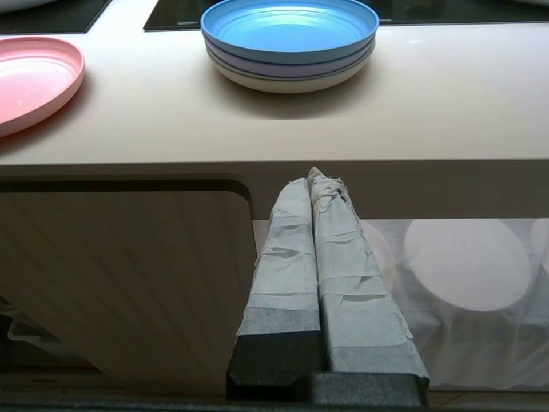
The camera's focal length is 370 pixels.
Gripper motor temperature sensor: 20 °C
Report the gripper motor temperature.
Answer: The gripper motor temperature is 20 °C.
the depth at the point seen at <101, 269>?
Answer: 0.483m.
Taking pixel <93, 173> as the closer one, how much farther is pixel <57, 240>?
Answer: 0.089m.
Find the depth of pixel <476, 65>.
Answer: 0.422m.
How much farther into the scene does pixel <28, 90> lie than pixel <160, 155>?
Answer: 0.077m.
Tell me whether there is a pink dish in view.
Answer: Yes, there is a pink dish at the left edge.
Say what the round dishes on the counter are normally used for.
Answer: They are normally used for serving or eating food.
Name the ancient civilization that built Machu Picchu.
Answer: Machu Picchu was built by the Inca civilization.
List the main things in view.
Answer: Stacked dishes, pink dish, pale countertop, dark panels, taped gripper fingers
